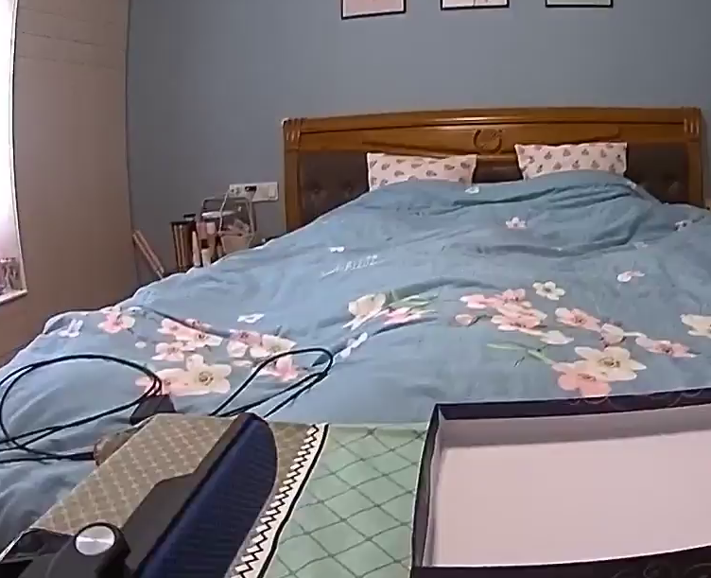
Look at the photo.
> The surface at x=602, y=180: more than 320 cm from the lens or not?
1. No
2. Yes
1.
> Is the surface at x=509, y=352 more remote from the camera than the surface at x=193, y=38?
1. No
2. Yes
1.
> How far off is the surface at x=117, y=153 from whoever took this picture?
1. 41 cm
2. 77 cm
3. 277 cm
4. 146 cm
3.
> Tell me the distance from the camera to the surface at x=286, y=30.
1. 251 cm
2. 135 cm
1.
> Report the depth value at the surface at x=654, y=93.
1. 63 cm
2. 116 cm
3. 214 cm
3.
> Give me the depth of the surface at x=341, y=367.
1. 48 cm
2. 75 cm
2.
